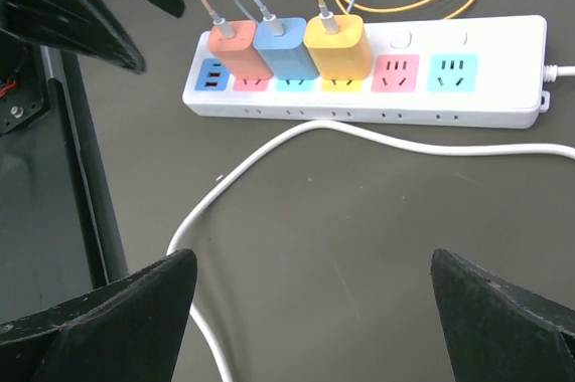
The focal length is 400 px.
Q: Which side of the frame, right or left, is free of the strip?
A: left
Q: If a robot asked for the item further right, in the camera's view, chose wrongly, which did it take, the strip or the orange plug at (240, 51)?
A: the orange plug
